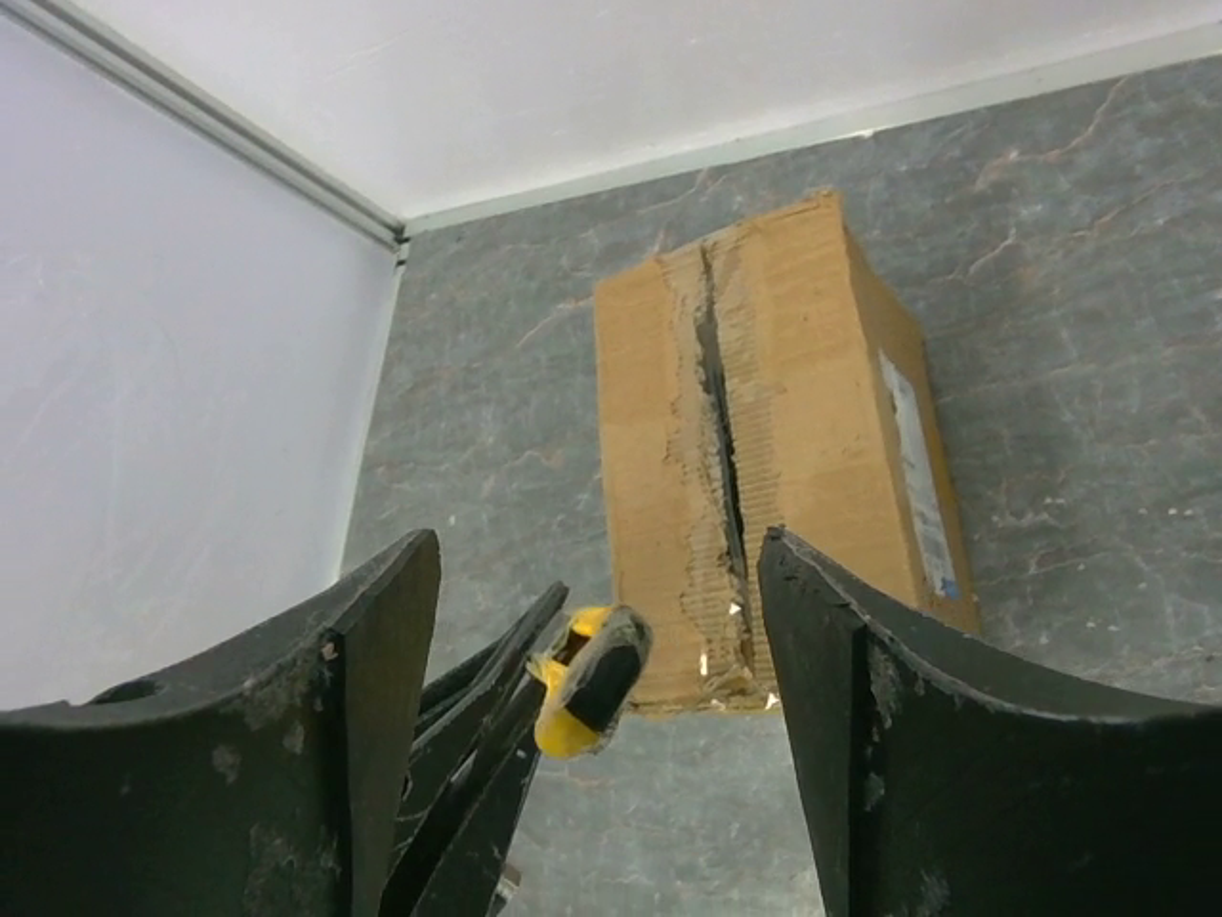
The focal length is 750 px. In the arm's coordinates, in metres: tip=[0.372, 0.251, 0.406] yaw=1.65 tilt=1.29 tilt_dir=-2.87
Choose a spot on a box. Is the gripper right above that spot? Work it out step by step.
Box: pixel (766, 400)
Where the gripper would land: (947, 667)
Offset right in the image ≈ -0.036 m
Offset up in the image ≈ 0.120 m
Image right, in the arm's axes = (cos(yaw), sin(yaw)) = (cos(1.65), sin(1.65)) = (-0.079, 0.997)
Image up, in the arm's axes = (-sin(yaw), cos(yaw)) = (-0.997, -0.079)
Move = offset right * image right + offset up * image up = -0.036 * (-0.079, 0.997) + 0.120 * (-0.997, -0.079) = (-0.117, -0.045) m
Goal = tip + move = (0.372, 0.251) + (-0.117, -0.045) = (0.255, 0.206) m
Length of the move = sqrt((-0.117)^2 + (-0.045)^2) = 0.125 m
Lined up (within 0.02 m)? 0.125 >= 0.02, so no
